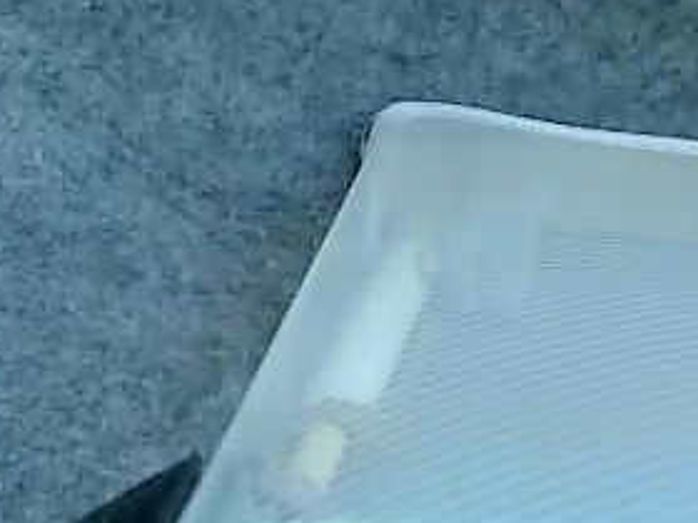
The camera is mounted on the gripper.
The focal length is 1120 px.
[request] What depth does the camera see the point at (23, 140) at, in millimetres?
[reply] 254 millimetres
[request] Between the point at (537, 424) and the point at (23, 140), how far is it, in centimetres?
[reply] 13.1 centimetres
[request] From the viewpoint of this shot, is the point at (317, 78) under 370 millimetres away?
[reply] yes
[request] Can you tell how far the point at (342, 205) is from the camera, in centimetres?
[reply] 26.2 centimetres
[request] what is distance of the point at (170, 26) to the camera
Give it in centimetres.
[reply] 26.1 centimetres
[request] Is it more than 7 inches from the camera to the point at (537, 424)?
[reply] yes
